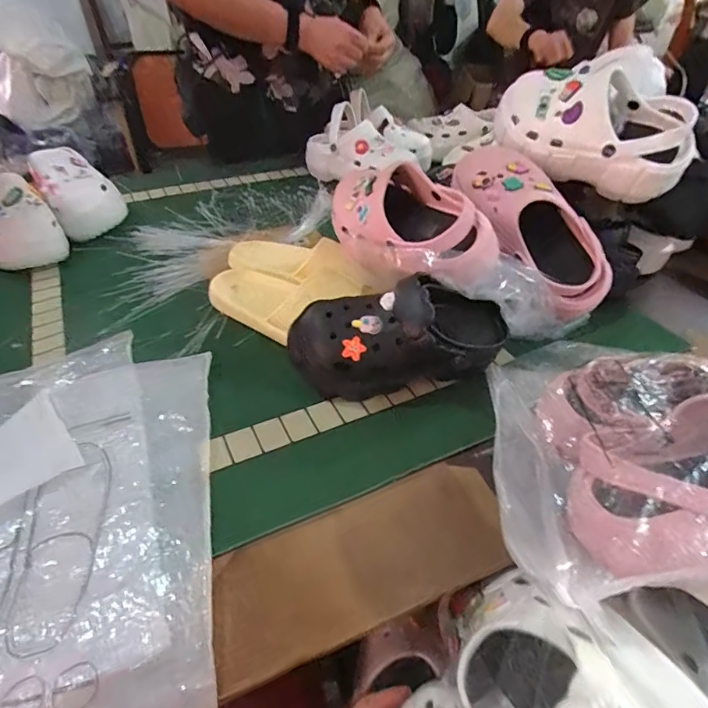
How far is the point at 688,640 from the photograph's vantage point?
38.9cm

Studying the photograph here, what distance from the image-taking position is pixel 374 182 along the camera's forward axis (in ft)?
1.947

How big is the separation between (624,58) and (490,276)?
17.03 inches

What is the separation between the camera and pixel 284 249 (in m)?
0.740

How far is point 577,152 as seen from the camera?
0.608 m

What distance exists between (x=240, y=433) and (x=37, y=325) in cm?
36.2

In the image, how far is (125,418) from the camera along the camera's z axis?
489 mm

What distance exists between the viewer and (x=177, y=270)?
28.56 inches

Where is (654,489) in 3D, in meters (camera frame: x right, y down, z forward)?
(0.220, 0.099, 0.338)

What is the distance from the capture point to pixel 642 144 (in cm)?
56.9

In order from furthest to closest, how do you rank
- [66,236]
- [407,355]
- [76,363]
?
[66,236] → [76,363] → [407,355]

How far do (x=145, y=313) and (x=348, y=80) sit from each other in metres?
0.728

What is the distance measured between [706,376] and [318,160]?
2.904 feet

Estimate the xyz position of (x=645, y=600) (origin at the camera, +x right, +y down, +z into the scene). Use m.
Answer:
(0.257, 0.218, 0.408)

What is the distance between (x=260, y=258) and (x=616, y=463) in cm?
56.0

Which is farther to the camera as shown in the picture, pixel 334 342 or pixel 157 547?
pixel 334 342

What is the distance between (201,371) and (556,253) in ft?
1.491

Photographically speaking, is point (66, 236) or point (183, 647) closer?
point (183, 647)

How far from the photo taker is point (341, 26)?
0.897m

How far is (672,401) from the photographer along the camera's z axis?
40.6 cm

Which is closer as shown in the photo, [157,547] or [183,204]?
[157,547]

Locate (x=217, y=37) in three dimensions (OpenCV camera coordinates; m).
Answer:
(-0.266, -0.617, 0.902)

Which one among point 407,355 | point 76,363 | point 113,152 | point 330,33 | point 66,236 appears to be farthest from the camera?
point 113,152
